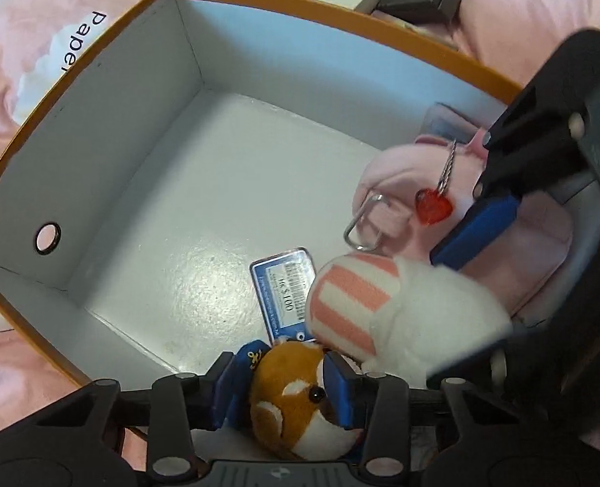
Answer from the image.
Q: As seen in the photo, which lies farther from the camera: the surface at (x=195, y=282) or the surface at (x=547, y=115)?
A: the surface at (x=195, y=282)
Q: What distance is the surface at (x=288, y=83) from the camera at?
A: 244 mm
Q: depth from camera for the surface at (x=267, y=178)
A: 257 mm
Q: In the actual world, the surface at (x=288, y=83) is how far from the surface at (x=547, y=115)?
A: 187 mm
